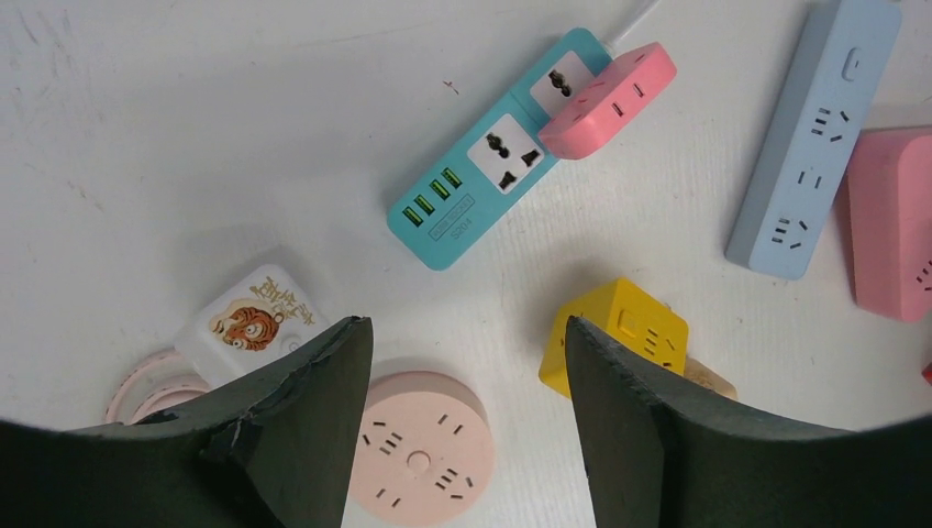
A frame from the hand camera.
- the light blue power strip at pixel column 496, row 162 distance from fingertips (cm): 15.3
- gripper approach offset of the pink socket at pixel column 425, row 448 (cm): 3.2
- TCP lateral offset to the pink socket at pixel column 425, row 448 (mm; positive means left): 22
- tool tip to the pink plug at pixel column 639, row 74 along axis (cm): 12.8
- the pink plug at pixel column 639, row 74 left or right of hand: right
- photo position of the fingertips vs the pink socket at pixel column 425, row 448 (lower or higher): higher
